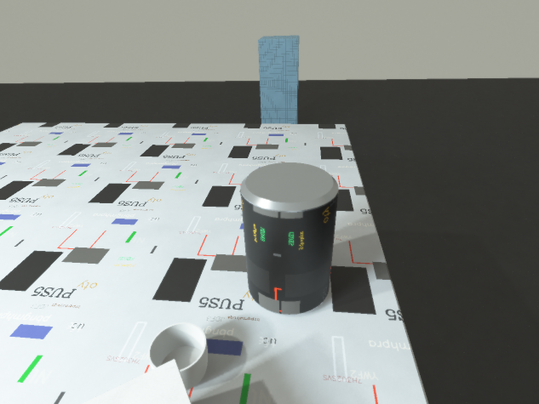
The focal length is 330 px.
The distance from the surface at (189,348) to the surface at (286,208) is 131 millimetres.
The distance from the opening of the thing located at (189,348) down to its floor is 23 millimetres.
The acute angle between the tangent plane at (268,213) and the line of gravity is 1°.
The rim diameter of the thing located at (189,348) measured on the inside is 37 millimetres.
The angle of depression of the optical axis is 31°.
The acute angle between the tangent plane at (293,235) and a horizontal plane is 90°.
